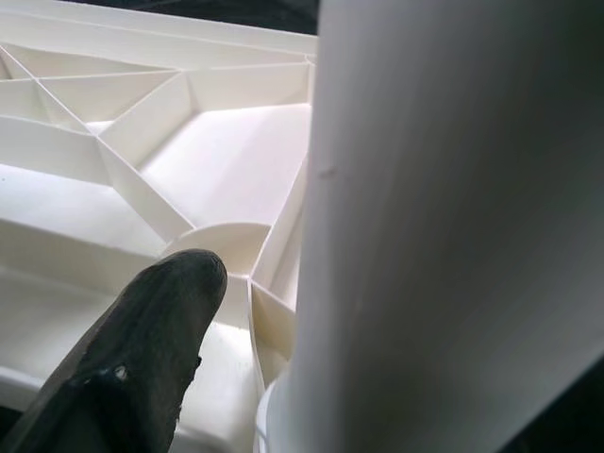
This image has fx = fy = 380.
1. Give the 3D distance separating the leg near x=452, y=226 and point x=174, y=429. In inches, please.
It comes to 2 in.
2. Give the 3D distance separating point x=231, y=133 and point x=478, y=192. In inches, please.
It comes to 9 in.
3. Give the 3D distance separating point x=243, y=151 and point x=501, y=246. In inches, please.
It comes to 9 in.
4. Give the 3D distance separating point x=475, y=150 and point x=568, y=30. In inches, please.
It comes to 1 in.
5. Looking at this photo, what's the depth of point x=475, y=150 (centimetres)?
Depth: 6 cm.
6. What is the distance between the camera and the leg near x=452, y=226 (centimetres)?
Close to 6 cm.
